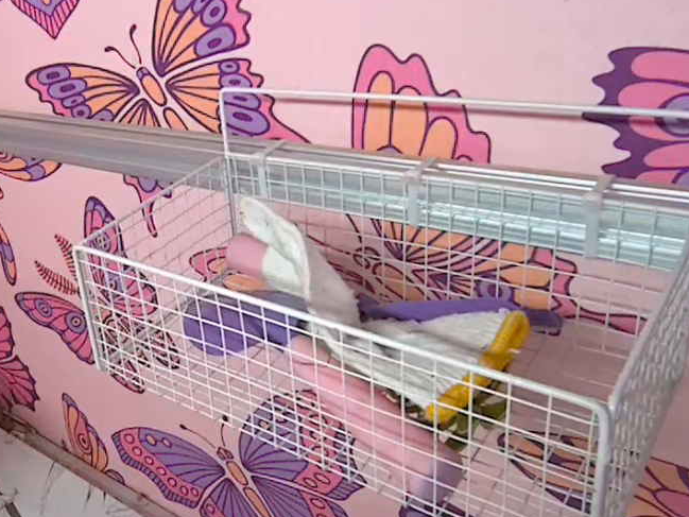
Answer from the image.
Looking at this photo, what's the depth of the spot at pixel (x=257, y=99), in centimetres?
About 51.9 cm.

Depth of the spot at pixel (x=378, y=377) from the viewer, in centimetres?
Roughly 34.7 cm from the viewpoint.

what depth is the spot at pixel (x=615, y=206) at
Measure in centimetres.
The camera is 41.4 cm from the spot at pixel (x=615, y=206).

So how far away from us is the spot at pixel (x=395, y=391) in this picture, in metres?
Roughly 0.342 m.

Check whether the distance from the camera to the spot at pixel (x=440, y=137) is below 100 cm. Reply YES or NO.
YES

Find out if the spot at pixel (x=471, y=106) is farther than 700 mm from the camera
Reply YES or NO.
NO

